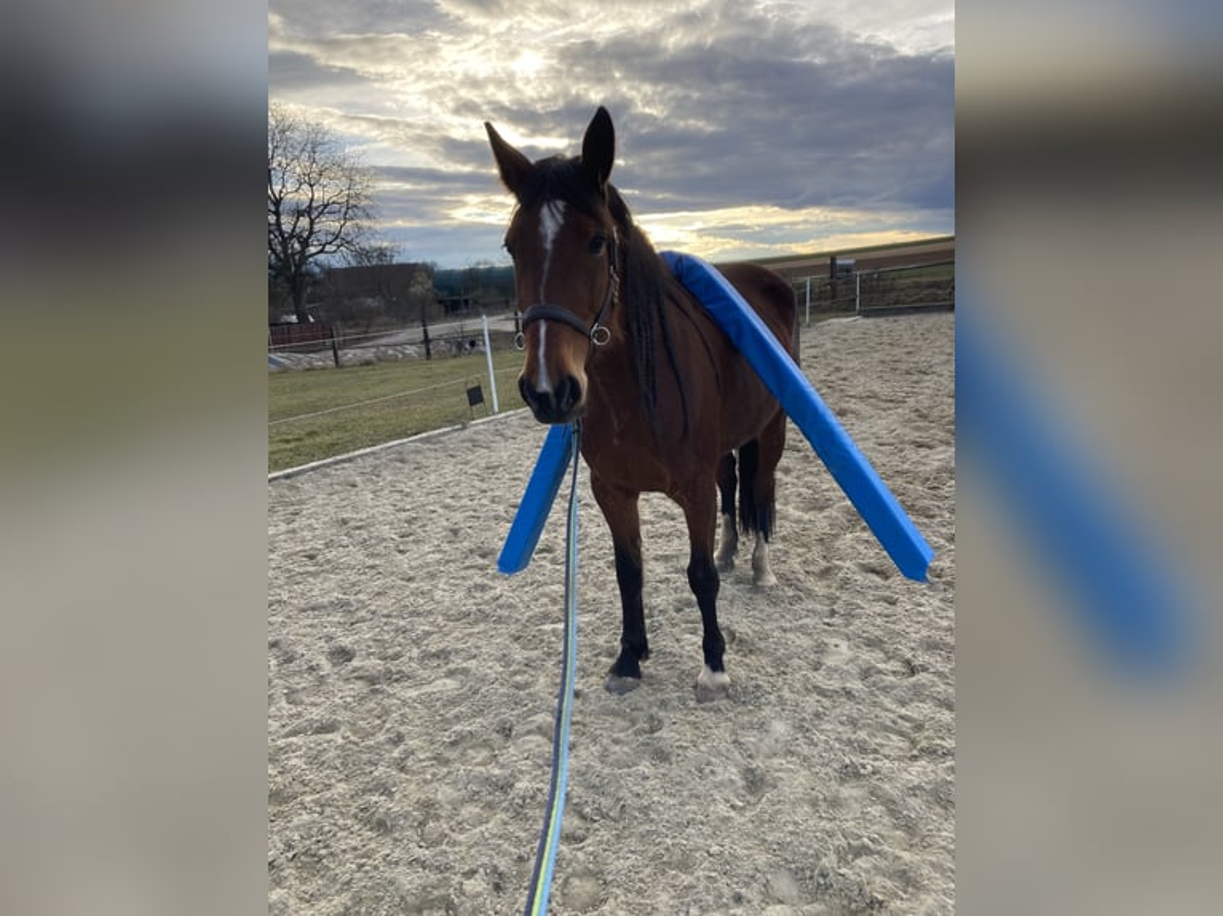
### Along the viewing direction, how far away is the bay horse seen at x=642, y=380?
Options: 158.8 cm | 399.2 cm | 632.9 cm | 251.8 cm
251.8 cm

